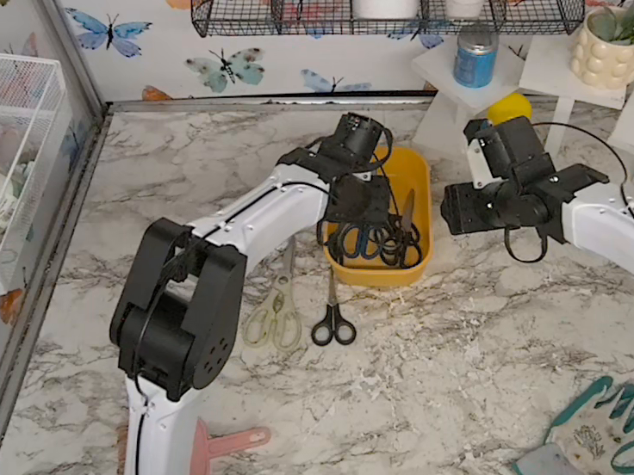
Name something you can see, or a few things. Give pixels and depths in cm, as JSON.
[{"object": "green white work glove", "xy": [581, 448], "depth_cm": 82.8}, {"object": "succulent in cream bubble pot", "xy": [612, 44], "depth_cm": 87.9}]
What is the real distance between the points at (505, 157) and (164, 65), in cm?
74.1
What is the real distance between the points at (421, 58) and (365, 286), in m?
0.393
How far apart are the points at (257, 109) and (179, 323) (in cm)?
74.4
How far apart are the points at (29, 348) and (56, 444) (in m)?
0.164
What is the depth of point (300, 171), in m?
0.711
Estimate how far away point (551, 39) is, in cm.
97.2
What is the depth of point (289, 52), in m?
1.204
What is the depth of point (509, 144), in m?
0.733
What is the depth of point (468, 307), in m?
0.979
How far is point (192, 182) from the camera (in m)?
1.130
